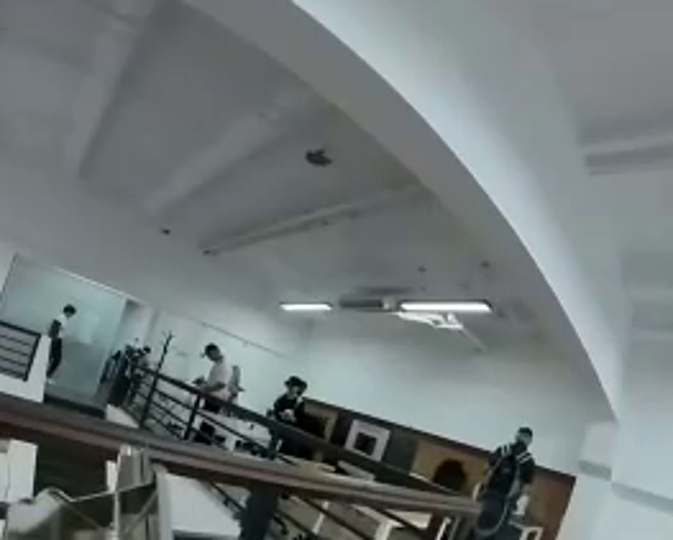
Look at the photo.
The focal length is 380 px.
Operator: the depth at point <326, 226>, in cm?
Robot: Around 508.9 centimetres.
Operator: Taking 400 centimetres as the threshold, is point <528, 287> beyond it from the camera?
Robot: No.
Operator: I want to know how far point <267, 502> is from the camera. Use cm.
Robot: Around 87.0 centimetres.
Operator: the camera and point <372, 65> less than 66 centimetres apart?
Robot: No.
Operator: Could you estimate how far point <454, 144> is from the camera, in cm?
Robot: Around 148.3 centimetres.
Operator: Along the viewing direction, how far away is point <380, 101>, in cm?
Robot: Around 132.1 centimetres.
